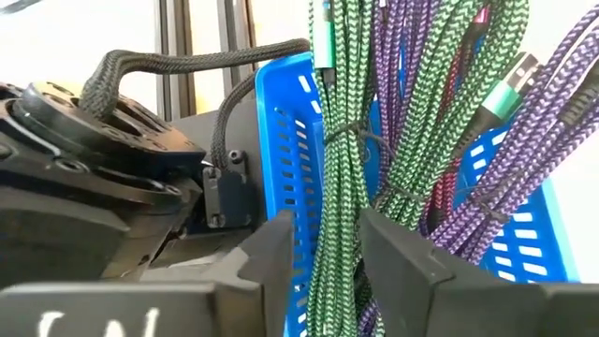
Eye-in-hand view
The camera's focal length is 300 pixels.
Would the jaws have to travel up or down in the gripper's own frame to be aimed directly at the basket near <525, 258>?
Down.
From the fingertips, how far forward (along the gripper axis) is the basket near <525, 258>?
16 millimetres.
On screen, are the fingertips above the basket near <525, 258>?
Yes.
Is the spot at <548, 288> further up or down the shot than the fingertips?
Down.
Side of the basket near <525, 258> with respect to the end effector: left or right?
Right.
